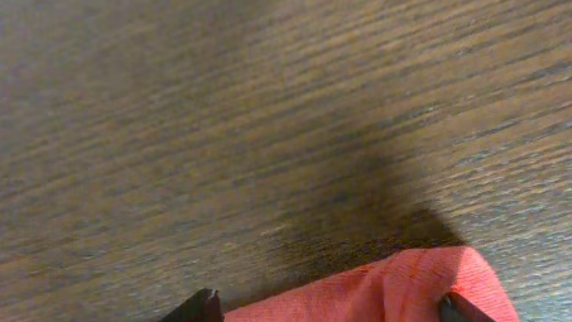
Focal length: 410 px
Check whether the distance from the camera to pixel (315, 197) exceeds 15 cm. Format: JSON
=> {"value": false}
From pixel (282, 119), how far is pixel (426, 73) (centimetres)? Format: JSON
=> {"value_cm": 4}
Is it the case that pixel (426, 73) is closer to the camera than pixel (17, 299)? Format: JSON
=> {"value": true}
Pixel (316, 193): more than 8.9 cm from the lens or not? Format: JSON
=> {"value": true}
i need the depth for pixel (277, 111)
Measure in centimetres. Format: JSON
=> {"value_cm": 12}
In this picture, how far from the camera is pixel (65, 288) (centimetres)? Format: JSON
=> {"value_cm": 13}
